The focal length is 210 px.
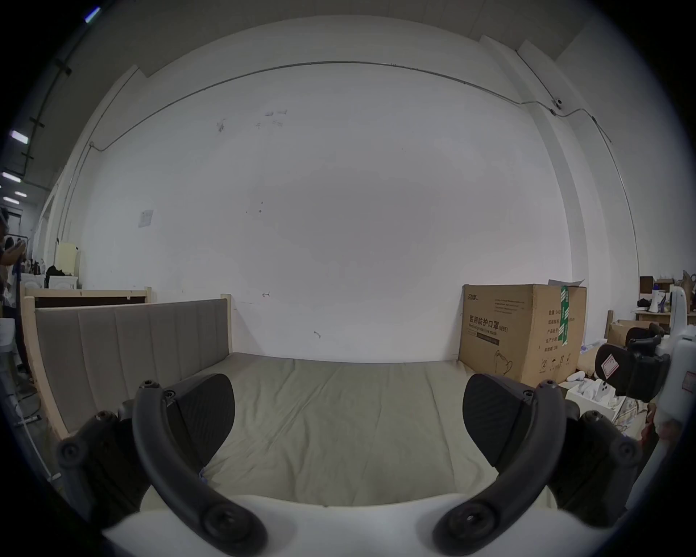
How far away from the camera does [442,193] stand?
49.12 inches

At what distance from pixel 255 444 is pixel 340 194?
4.315ft

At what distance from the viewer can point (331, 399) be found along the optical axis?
731 mm

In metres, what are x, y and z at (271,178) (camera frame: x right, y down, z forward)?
(-0.528, -0.691, 1.248)

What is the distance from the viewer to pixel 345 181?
1.25m

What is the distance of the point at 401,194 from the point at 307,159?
68.3 centimetres

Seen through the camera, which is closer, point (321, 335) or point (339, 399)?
point (339, 399)

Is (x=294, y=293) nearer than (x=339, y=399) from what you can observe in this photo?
No

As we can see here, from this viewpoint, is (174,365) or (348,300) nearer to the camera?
(174,365)

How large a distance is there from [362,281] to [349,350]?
1.382 feet

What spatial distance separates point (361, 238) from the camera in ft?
4.04

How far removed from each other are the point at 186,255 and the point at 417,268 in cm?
163.7

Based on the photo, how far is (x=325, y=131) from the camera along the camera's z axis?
49.85 inches

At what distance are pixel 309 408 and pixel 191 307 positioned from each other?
718 millimetres

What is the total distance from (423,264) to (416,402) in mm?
812

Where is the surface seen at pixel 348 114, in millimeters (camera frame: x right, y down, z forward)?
(0, -1282, 1274)

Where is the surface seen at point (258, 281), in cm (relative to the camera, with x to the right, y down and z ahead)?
(-56.2, 1.6, 121.7)

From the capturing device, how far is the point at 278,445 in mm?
429

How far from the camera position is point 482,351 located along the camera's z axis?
931 millimetres

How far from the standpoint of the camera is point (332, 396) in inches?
29.61

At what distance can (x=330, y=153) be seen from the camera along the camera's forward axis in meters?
1.26
